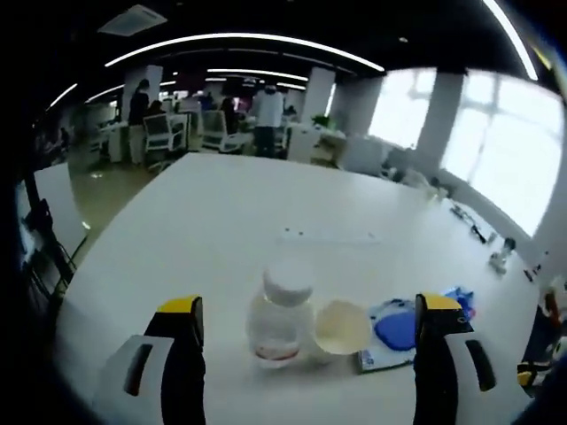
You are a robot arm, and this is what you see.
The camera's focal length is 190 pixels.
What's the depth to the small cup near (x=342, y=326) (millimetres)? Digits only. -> 180
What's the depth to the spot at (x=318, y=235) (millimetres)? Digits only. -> 449
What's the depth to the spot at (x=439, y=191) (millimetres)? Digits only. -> 1098
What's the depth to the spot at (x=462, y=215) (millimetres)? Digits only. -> 942
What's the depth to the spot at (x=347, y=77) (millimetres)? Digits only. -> 4956
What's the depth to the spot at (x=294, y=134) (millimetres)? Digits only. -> 2851
